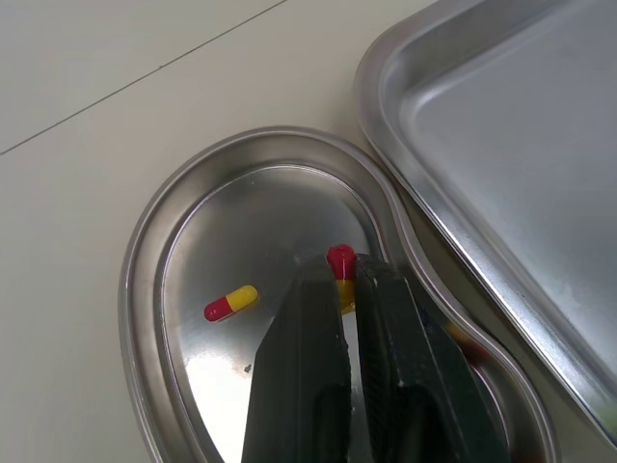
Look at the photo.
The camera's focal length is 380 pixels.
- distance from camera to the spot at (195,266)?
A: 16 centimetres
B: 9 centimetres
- A
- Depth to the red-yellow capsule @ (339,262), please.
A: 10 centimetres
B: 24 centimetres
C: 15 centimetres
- A
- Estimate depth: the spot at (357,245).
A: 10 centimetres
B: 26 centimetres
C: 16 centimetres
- C
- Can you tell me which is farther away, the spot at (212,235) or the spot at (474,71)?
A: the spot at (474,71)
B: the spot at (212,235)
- A
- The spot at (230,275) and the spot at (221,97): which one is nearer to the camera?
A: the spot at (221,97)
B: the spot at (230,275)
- B
